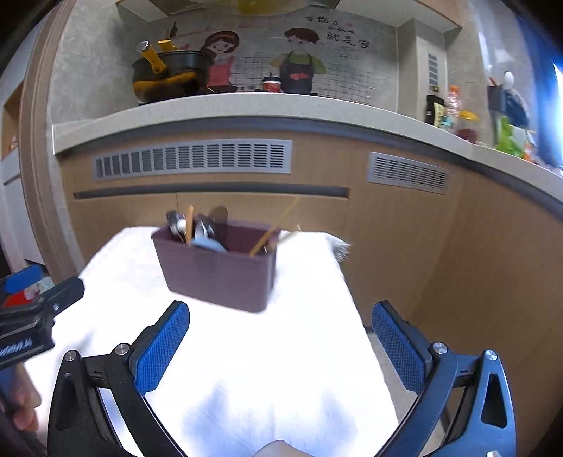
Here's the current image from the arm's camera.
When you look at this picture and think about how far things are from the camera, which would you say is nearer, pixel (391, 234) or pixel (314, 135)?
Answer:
pixel (314, 135)
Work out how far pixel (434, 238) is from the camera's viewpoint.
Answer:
roughly 0.590 m
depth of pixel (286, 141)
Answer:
roughly 0.459 m
